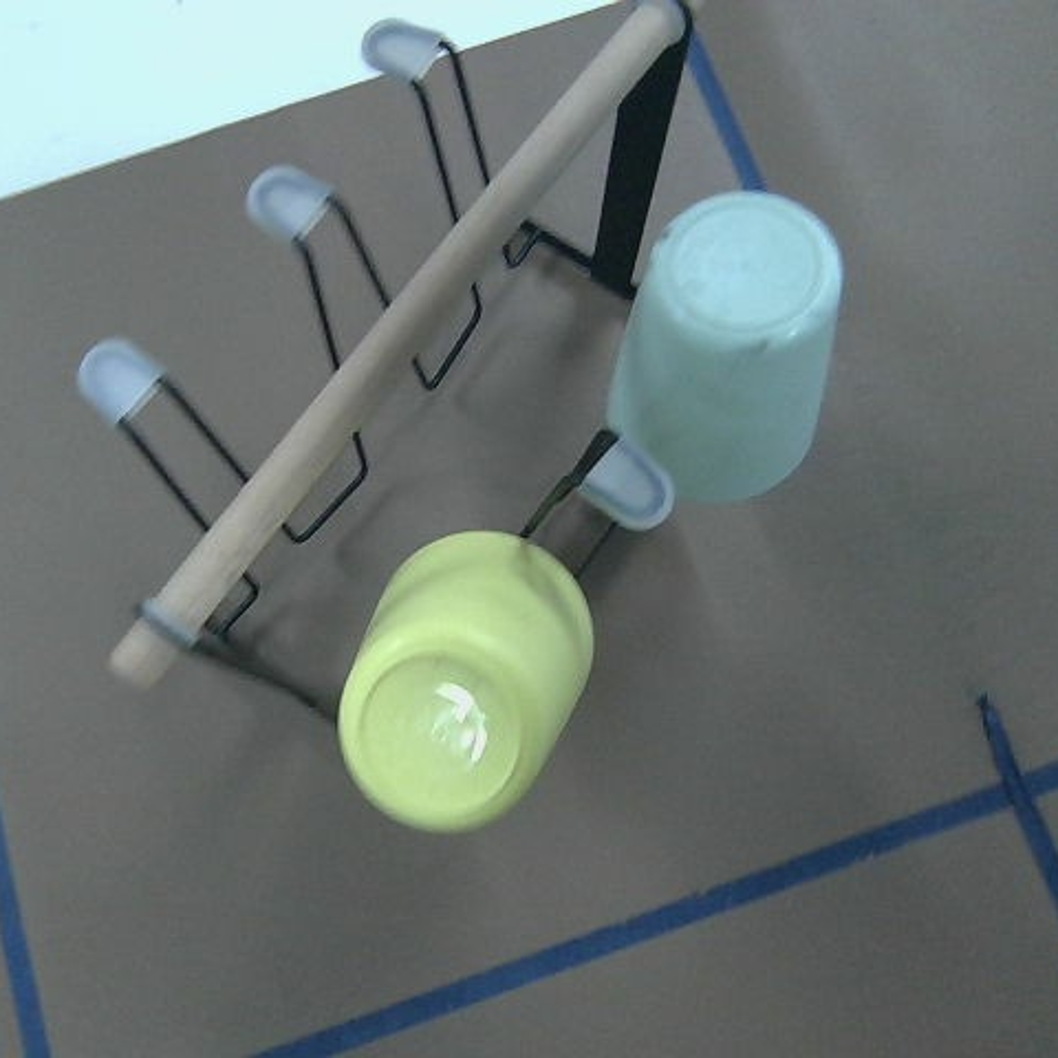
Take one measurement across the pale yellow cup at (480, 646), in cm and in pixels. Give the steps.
Actual size ≈ 9.2 cm
Opposite edges: (394, 819), (532, 543)
Apparent size = √((532 − 394)² + (819 − 543)²) = 309 px
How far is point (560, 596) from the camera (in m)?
0.307
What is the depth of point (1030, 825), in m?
0.408
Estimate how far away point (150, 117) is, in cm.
54.0
